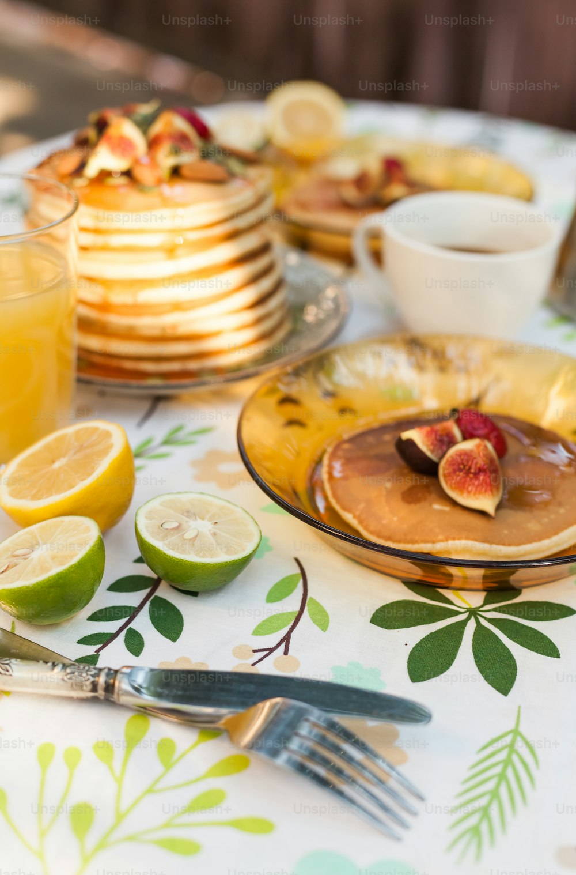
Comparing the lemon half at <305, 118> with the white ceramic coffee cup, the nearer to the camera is the white ceramic coffee cup.
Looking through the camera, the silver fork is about forty-five centimetres away.
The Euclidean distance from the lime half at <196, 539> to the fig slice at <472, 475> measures twelve centimetres.
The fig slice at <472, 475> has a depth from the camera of fifty-two centimetres.
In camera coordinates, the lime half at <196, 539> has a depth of fifty-two centimetres.
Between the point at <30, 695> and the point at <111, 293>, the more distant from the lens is the point at <111, 293>.
